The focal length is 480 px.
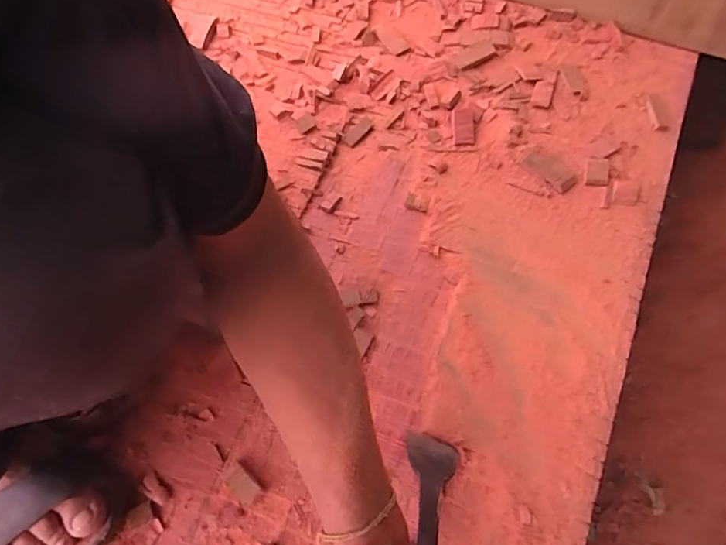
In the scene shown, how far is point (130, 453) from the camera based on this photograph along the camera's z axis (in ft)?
1.539

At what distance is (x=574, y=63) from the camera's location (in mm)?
655

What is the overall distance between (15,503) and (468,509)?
39.9 cm

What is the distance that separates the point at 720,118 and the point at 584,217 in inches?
66.39

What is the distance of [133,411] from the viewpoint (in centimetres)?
48.8

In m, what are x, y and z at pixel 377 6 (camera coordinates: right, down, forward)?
(0.023, -0.394, 0.715)

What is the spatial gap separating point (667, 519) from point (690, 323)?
1.948 feet

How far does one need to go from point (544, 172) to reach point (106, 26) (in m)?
0.510

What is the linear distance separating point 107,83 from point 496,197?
47.1cm

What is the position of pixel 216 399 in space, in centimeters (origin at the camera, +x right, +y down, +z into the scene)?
(-15.0, 13.1, 48.9)

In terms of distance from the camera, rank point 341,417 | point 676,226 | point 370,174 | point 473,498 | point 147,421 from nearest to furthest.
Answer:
1. point 341,417
2. point 473,498
3. point 147,421
4. point 370,174
5. point 676,226

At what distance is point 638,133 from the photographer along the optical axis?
0.598 m

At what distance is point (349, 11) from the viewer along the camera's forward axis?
703 mm

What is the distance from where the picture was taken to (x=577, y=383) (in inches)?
18.60

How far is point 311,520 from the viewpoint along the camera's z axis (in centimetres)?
44.5

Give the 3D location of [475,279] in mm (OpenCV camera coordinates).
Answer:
(126, 8, 527)

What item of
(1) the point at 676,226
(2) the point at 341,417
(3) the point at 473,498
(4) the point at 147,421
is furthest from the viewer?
(1) the point at 676,226

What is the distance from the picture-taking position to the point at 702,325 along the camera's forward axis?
1463 mm

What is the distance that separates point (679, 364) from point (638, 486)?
0.405 meters

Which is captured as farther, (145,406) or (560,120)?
(560,120)

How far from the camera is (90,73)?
16.4 centimetres

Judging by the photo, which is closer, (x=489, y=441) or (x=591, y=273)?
(x=489, y=441)

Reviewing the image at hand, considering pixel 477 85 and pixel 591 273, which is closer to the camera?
pixel 591 273
